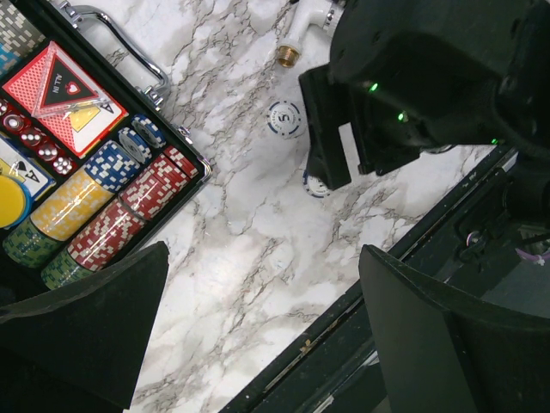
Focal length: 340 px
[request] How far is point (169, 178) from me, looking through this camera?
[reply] approx. 13.1 in
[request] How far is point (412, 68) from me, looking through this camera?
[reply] approx. 6.1 in
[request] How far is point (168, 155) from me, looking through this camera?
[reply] approx. 13.1 in
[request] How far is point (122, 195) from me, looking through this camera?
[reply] approx. 12.9 in
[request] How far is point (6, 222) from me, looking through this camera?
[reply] approx. 12.3 in
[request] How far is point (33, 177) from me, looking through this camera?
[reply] approx. 12.7 in
